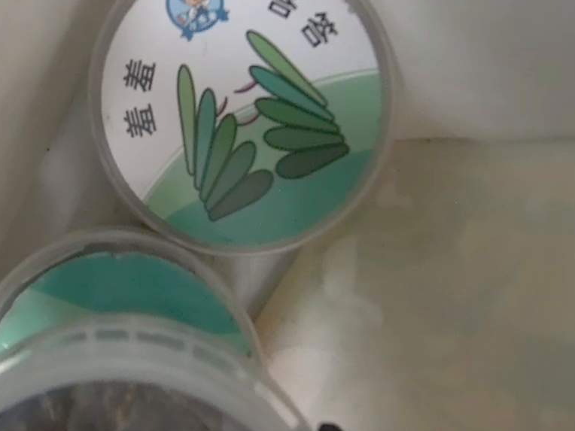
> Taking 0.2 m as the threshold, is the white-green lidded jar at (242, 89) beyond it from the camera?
no
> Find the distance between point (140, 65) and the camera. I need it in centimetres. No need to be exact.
13 cm
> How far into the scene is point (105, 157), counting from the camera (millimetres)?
129 mm
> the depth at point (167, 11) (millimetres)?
130 mm
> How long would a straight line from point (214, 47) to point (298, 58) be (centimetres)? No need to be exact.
2 cm
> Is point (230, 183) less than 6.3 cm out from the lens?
no
